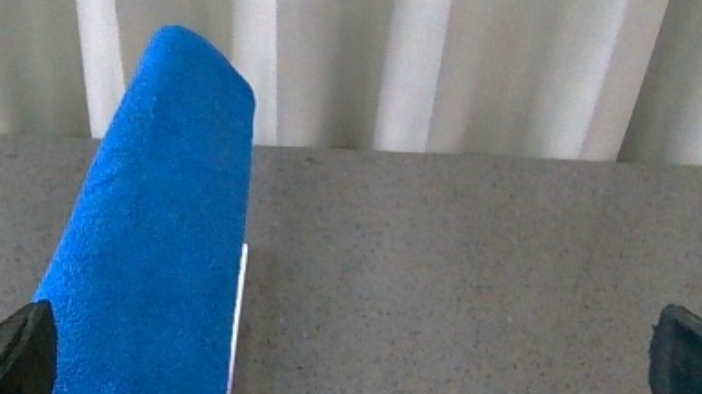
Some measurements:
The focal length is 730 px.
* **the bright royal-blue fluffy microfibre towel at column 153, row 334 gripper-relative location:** Left: 5.8 centimeters, down: 12.5 centimeters and forward: 13.9 centimeters
